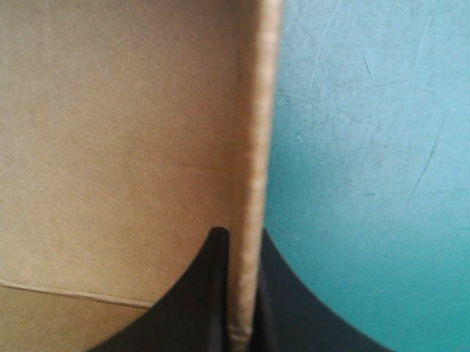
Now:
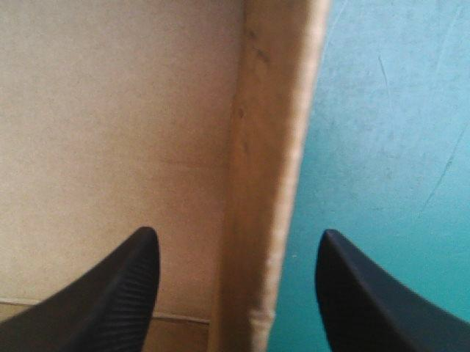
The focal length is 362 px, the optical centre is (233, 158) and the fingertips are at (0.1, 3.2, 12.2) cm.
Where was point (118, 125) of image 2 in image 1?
[134, 129]
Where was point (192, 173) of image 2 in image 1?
[204, 175]
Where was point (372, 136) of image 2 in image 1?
[362, 127]
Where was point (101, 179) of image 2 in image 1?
[120, 180]
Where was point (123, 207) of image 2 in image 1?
[141, 207]
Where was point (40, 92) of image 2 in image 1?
[64, 98]
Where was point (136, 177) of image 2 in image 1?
[152, 178]
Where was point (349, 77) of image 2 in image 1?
[340, 76]
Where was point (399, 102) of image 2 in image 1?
[384, 97]
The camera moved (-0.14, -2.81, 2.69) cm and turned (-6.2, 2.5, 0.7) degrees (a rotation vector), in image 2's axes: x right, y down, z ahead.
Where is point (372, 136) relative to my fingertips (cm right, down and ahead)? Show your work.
In image 1: (362, 127)
Lens distortion: small
With the camera's turn undone = (362, 127) rotated by (6.2, -2.5, -0.7) degrees = (346, 86)
Parallax in y = 86 − 136 = -50 px
Pixels from centre = 86 − 158 = -72 px
Depth = (focal length × move down − pixels from centre × move ahead) / parallax = (362 × (-2.81) − (-72) × 2.69) / (-50) = (-1017.22 − (-193.68)) / (-50) = -823.54 / (-50) = 16.5 cm
Right of the camera = (x − centre x) × depth / focal length = (372 − 233) × 16.5 / 362 = 6.3 cm
Down from the camera = (y − centre y) × depth / focal length = (136 − 158) × 16.5 / 362 = -1.0 cm
Offset = (right, down, depth) − fingertips = (6.3, -1.0, 16.5) − (0.1, 3.2, 12.2) = (6.2, -4.2, 4.3) cm
If I closed now, would that point be between the fingertips? no
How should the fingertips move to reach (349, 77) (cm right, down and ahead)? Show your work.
In image 1: (340, 76)
Lens distortion: small
With the camera's turn undone = (340, 76) rotated by (6.2, -2.5, -0.7) degrees = (325, 34)
Parallax in y = 34 − 77 = -43 px
Pixels from centre = 34 − 158 = -124 px
Depth = (focal length × move down − pixels from centre × move ahead) / parallax = (362 × (-2.81) − (-124) × 2.69) / (-43) = (-1017.22 − (-333.56)) / (-43) = -683.66 / (-43) = 15.9 cm
Right of the camera = (x − centre x) × depth / focal length = (349 − 233) × 15.9 / 362 = 5.1 cm
Down from the camera = (y − centre y) × depth / focal length = (77 − 158) × 15.9 / 362 = -3.6 cm
Offset = (right, down, depth) − fingertips = (5.1, -3.6, 15.9) − (0.1, 3.2, 12.2) = (5.0, -6.8, 3.7) cm
If I closed now, would that point be between the fingertips? no
